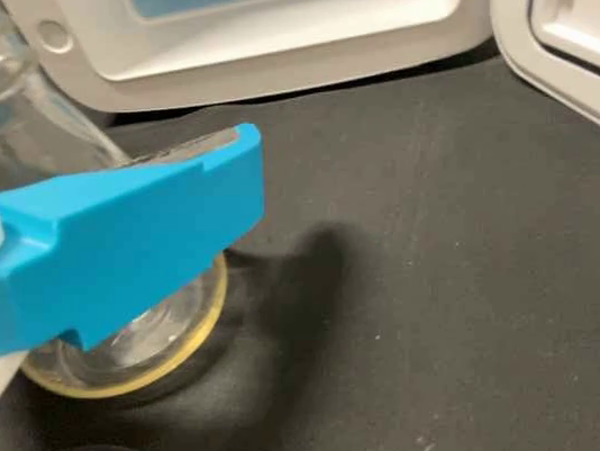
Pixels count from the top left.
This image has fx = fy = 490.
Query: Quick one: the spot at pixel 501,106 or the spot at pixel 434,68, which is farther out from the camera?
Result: the spot at pixel 434,68
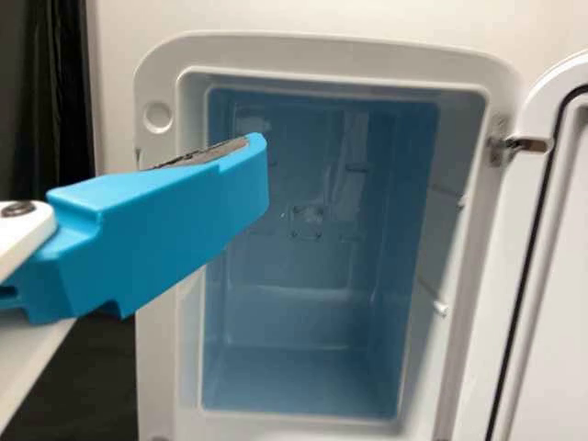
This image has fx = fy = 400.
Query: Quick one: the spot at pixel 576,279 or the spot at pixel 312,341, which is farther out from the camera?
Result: the spot at pixel 312,341
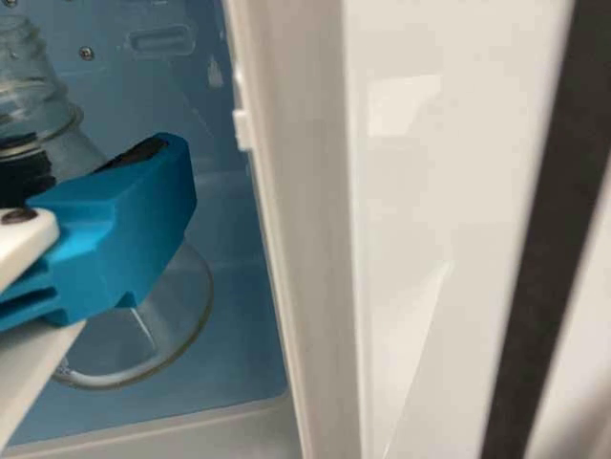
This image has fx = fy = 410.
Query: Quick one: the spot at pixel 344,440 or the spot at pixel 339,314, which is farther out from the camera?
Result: the spot at pixel 344,440
